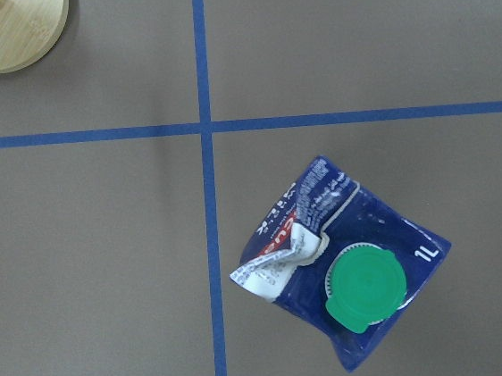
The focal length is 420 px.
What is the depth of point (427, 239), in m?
0.18
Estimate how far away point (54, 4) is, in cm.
36.5
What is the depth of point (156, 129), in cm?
37.3
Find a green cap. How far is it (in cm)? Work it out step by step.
Position in the image: (368, 283)
Opposite edges: (341, 322), (388, 251)
Apparent span = √((388 - 341)² + (322 - 251)²) = 85 px
Physical span ≈ 3.5 cm
Distance from the camera = focal length · physical span / apparent span = 420 · 3.5 / 85 = 17.3 cm
